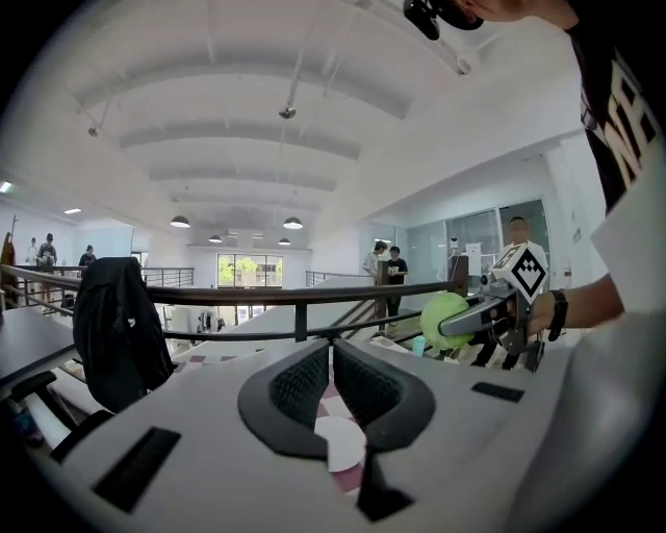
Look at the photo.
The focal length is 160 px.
Measured point to point, the vegetable at column 442, row 318 and the point at column 193, row 202 are 22 ft apart.
Measured point to point, the point at column 207, row 357 and the point at column 384, row 175 are 10 ft apart.
Measured point to point, the point at column 362, row 297 and the point at column 238, row 348 are 6 ft apart.
Measured point to point, the point at column 307, row 155 and the point at column 236, row 169 are 7 ft apart.
In this image, the depth of the point at column 238, row 348 is roughly 6 ft.
The camera sees the point at column 307, row 155 at a depth of 11 ft.
Out of the vegetable at column 442, row 318 and the point at column 236, row 169, closest to the camera is the vegetable at column 442, row 318.
The camera is separated from the point at column 193, row 202 by 14 ft.
